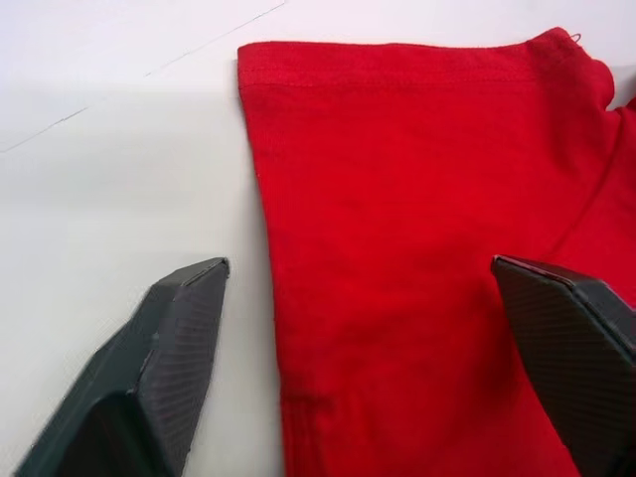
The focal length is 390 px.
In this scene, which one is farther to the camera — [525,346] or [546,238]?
[546,238]

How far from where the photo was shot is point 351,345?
0.084 meters

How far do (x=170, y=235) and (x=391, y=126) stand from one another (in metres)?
0.077

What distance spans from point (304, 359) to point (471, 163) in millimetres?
84

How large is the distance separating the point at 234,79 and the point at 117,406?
11.3cm

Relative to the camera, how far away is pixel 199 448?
81mm

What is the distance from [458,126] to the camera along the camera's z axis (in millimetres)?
133

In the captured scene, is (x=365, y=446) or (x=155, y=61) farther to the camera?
(x=155, y=61)

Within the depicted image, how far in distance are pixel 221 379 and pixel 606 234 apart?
0.118m

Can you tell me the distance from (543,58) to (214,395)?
0.531 feet

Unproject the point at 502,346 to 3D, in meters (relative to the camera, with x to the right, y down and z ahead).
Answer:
(0.043, 0.025, 0.090)

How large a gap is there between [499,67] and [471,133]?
35mm

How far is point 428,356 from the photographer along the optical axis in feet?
0.284

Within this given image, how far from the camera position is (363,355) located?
84 mm

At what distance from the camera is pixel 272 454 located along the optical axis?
0.080m

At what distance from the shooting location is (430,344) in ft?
0.288

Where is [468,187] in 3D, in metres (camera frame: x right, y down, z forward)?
(0.047, -0.016, 0.123)

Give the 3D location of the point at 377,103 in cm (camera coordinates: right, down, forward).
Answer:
(2.0, -4.5, 13.2)

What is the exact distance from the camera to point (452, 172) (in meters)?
0.125

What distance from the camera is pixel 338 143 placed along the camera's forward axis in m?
0.124
